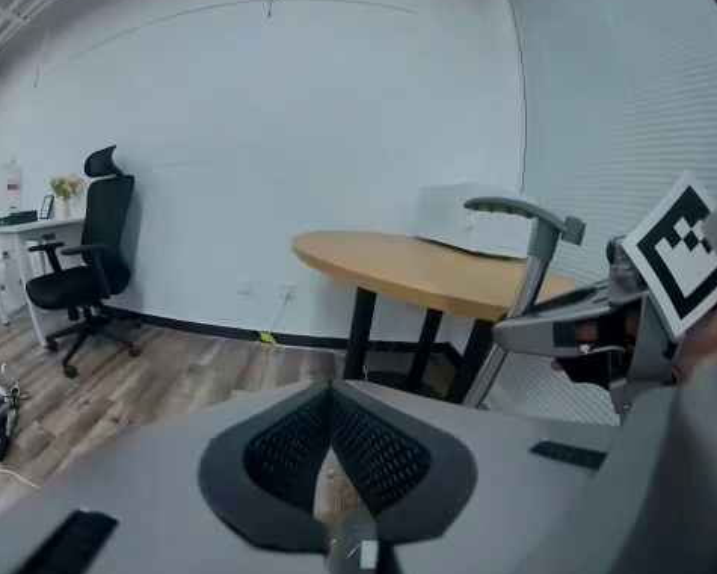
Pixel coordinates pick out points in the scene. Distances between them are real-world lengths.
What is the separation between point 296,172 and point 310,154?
11.1 cm

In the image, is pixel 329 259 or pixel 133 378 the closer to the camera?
pixel 329 259

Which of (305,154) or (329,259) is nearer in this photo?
(329,259)

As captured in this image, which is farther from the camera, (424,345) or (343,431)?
(424,345)

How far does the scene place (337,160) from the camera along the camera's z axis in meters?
0.999

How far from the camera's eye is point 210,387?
0.897m

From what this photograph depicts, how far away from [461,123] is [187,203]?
150.4 cm

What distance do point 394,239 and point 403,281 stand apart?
0.625 metres

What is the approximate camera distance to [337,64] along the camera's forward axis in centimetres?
83.4

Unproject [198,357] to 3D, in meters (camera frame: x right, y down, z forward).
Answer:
(-0.867, 0.403, 1.053)

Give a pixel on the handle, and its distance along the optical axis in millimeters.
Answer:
(538, 239), 162 millimeters

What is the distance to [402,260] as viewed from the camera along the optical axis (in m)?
0.499

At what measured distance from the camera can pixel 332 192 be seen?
104.8cm

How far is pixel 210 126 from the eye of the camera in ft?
2.794

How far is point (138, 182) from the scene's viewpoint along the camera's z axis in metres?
0.873

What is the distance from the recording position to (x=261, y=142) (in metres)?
0.924

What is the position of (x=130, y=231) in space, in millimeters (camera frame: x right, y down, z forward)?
(-1370, -318, 960)

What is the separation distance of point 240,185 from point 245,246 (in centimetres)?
32.3
